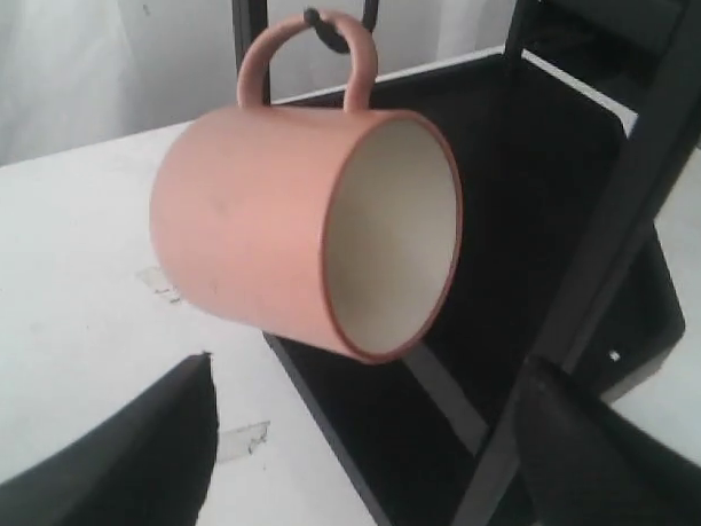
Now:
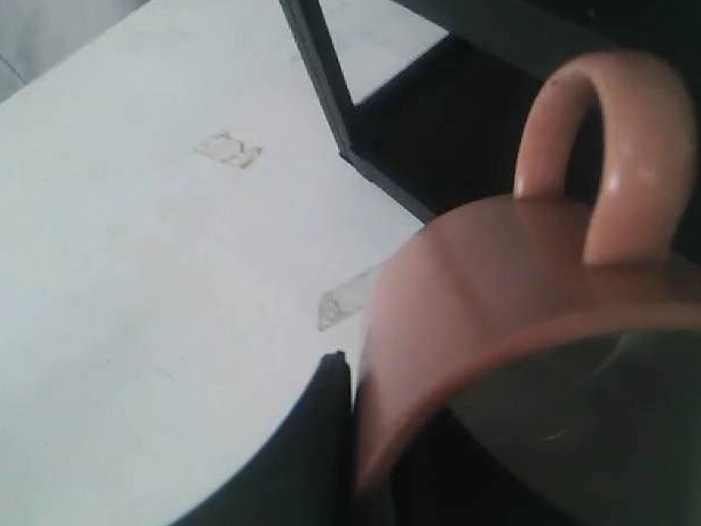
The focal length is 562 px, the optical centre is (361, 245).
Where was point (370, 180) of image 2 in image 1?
[276, 342]
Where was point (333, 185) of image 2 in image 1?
[245, 337]
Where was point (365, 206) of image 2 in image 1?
[266, 362]
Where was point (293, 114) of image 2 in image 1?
hidden
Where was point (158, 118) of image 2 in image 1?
[115, 237]
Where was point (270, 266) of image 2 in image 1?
hidden
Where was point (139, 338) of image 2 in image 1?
[34, 426]
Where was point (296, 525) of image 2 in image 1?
on the gripper
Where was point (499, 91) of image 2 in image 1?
hidden
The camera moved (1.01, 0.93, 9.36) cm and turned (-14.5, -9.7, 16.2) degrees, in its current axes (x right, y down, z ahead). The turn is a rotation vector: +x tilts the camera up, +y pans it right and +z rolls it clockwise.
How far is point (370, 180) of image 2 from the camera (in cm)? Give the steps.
Match in image 1: (276, 342)
Lens distortion: small
With the camera's turn undone = (276, 342) rotated by (14.5, 9.7, -16.2) degrees = (381, 206)
Disparity in y = 206 - 180 = 26 px
Pixels from centre = 206 - 245 = -39 px
Depth = (focal length × move down - pixels from centre × move ahead) / disparity = (562 × 0.93 - (-39) × 9.36) / 26 = (522.66 - (-365.04)) / 26 = 887.7 / 26 = 34.1 cm
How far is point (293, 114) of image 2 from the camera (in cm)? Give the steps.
Match in image 1: hidden, so can't triangulate
Depth ≈ 40.6 cm
